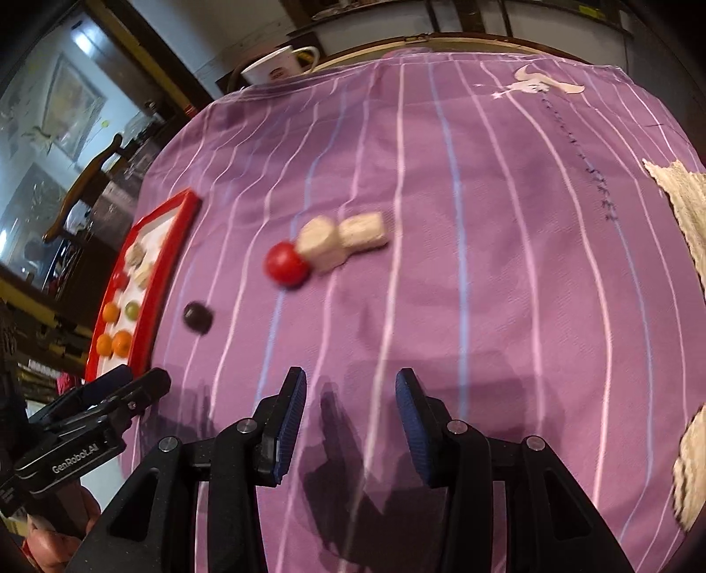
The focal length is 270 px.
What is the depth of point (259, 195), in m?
0.25
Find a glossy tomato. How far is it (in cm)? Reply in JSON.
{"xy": [285, 267], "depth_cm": 17.5}
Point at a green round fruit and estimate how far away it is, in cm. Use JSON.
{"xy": [133, 307], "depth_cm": 26.2}
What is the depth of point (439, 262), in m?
0.16
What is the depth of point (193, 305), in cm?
20.4
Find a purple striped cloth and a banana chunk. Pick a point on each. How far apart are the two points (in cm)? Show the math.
Purple striped cloth: at (535, 283), depth ≈ 12.8 cm
Banana chunk: at (361, 231), depth ≈ 16.5 cm
Gap across the image ≈ 10.4 cm
Depth gap = 16.5 − 12.8 = 3.7 cm
Distance = √(gap across the image² + depth gap²) = √(10.4² + 3.7²) = 11.0 cm
